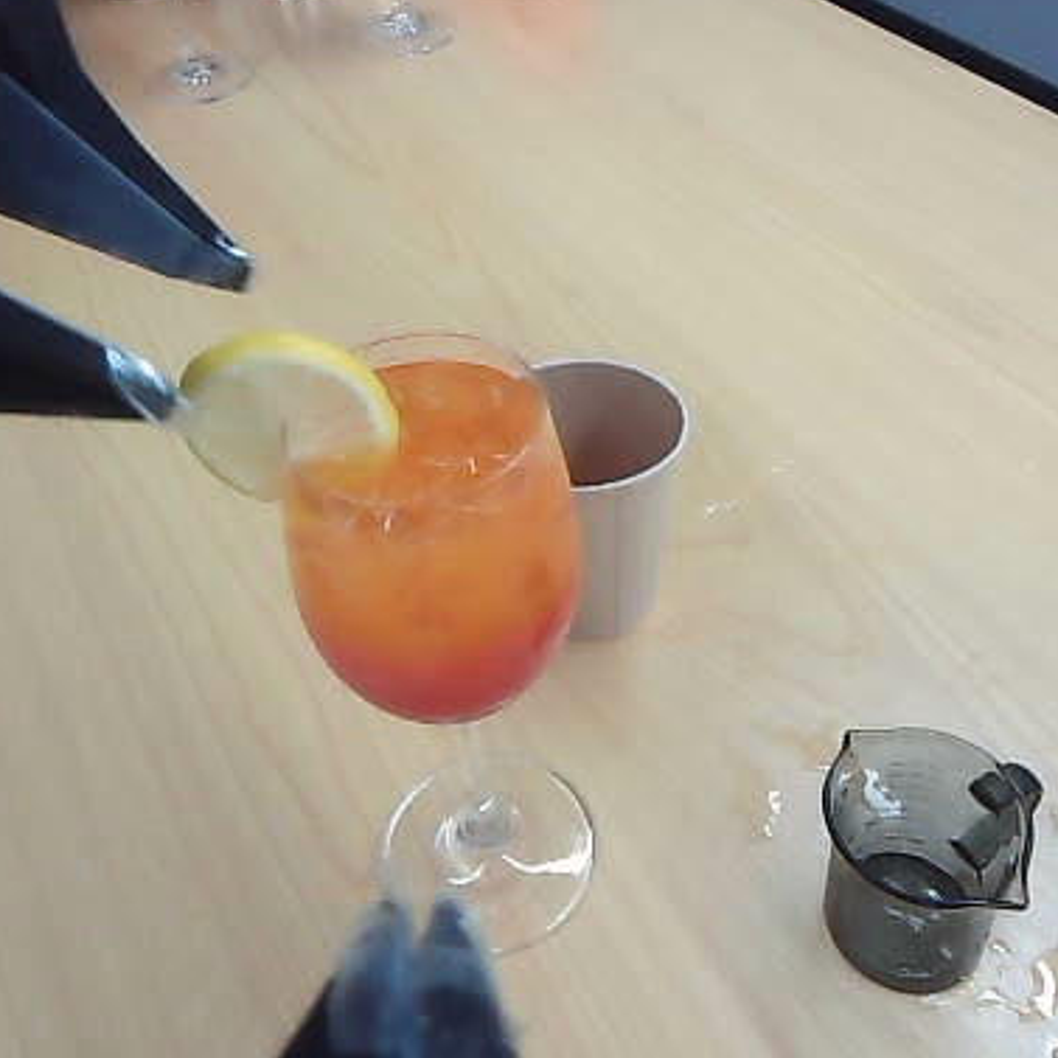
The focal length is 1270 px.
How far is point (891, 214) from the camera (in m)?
0.724
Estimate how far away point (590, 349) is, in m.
0.649
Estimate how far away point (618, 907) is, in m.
0.423
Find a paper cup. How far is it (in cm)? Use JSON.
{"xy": [621, 416], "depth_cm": 49.8}
